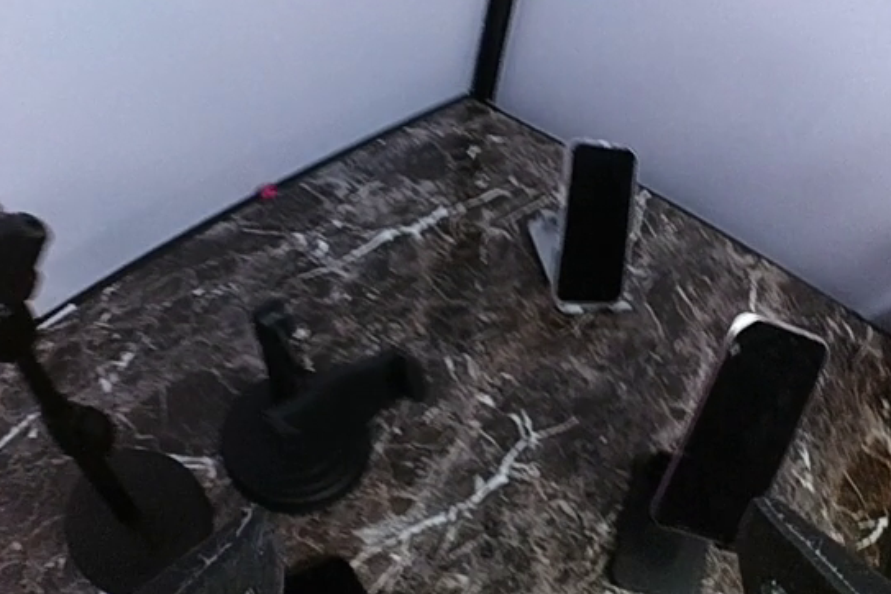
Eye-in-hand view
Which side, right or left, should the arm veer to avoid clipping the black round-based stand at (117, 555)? Right.
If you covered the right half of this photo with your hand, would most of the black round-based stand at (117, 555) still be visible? Yes.
